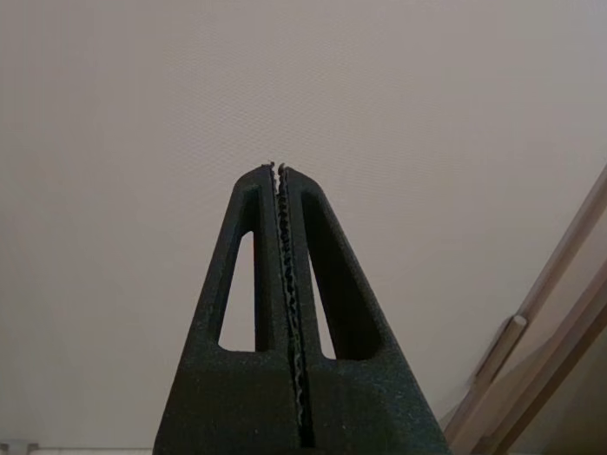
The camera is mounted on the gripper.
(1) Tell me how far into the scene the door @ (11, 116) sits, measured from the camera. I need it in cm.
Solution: ~42.3cm
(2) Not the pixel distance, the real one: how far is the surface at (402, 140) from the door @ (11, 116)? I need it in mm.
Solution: ~327mm
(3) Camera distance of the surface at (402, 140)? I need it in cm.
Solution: ~49.3cm
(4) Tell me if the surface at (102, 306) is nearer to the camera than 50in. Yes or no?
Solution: yes
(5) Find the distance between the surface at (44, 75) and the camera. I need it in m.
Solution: ~0.404m
